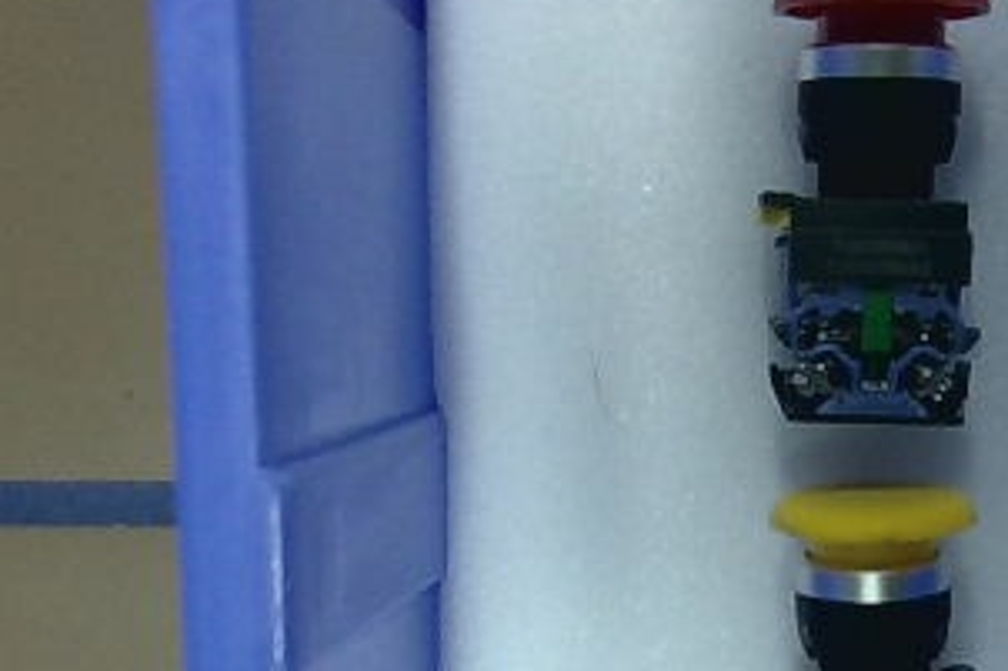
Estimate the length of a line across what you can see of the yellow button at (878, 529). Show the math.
Physical size ≈ 3.4 cm
Edges: (779, 529), (966, 529)
Apparent size = 966 - 779 = 187 px
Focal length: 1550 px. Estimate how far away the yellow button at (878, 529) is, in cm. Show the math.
Distance from the camera = focal length * physical size / apparent size = 1550 * 3.4 / 187 = 28.2 cm
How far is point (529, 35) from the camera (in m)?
0.298
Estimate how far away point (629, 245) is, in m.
0.305
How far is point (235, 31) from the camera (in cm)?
19.9
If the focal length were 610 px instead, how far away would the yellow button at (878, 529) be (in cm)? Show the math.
Distance from the camera = focal length * physical size / apparent size = 610 * 3.4 / 187 = 11.1 cm
